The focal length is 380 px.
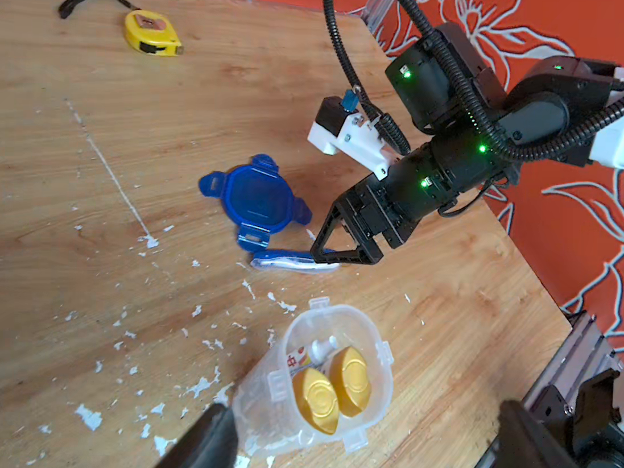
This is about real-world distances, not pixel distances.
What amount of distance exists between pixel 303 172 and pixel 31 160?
0.911 feet

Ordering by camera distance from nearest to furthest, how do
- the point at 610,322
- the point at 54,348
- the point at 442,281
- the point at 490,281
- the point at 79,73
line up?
the point at 54,348 → the point at 79,73 → the point at 442,281 → the point at 490,281 → the point at 610,322

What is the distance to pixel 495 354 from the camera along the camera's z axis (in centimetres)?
50.5

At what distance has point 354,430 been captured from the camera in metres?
0.25

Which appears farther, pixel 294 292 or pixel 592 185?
pixel 592 185

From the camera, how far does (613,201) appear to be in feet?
1.87

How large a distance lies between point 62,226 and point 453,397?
1.419 ft

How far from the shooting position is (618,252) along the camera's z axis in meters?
0.58

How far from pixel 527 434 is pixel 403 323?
0.40 m

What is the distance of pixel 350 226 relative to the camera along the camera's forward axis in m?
0.35

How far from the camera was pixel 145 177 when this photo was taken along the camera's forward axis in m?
0.42

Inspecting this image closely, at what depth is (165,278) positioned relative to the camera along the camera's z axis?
1.253 ft

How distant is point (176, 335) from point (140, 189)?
14.6cm

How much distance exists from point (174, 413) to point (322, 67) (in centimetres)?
52.7

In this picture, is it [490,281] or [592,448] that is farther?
[490,281]

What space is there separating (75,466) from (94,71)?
1.196ft

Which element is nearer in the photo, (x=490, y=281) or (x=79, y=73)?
(x=79, y=73)

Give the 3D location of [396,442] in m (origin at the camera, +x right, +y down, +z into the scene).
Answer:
(0.088, 0.196, 0.394)

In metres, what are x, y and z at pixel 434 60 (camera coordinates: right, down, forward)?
(0.091, -0.120, 0.264)

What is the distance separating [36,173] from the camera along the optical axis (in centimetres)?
38.1

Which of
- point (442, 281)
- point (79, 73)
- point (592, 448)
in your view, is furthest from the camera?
point (442, 281)

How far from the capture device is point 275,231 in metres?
0.45

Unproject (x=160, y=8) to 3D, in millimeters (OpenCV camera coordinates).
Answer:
(-206, -295, 547)
